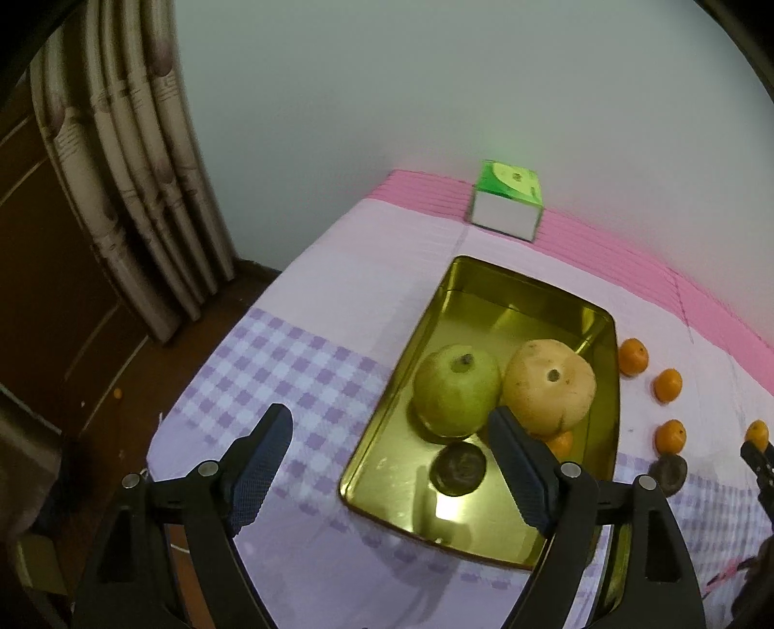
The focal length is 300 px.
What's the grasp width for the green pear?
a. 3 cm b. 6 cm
b. 6 cm
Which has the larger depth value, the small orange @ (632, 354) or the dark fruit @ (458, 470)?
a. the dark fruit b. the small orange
b. the small orange
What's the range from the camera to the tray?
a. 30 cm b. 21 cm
a. 30 cm
